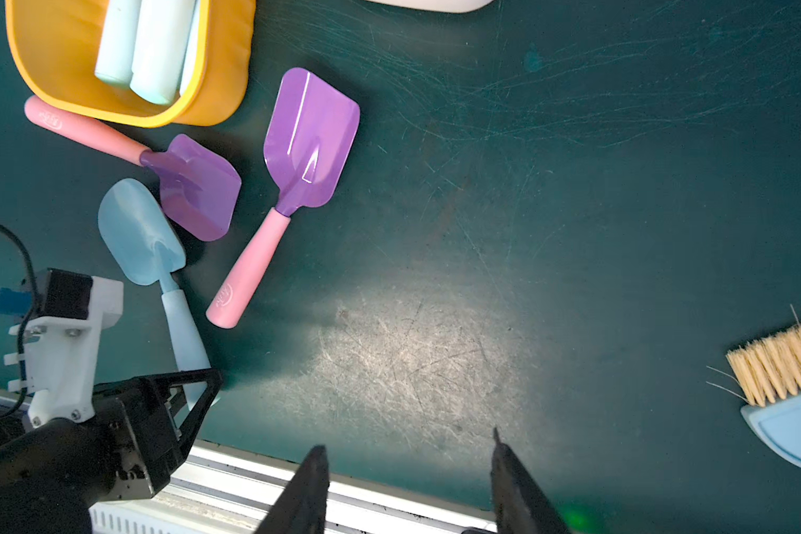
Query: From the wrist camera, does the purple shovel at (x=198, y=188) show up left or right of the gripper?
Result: left
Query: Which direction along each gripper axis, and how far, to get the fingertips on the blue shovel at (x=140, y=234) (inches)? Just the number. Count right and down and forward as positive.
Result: (-9.5, 1.1, 9.3)
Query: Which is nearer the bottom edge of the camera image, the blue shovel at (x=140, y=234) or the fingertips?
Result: the fingertips
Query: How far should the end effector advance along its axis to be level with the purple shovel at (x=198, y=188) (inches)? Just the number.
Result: 9.3
